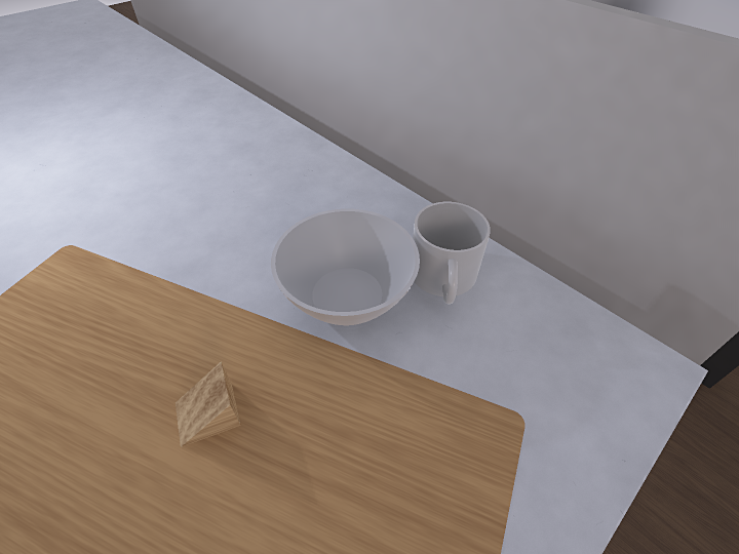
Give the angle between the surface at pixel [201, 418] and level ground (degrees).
38
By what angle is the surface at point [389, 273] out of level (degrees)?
57
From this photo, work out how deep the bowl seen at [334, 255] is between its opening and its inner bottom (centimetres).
6.4
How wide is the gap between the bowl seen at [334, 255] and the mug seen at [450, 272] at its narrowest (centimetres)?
0.5
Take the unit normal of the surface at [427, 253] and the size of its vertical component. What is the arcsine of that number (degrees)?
0
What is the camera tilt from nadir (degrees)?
42
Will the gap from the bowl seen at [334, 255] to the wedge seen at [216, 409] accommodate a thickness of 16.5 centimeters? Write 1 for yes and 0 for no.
0
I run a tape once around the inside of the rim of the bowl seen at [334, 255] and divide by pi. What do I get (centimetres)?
15.1
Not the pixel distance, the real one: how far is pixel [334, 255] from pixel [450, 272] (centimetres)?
15.2
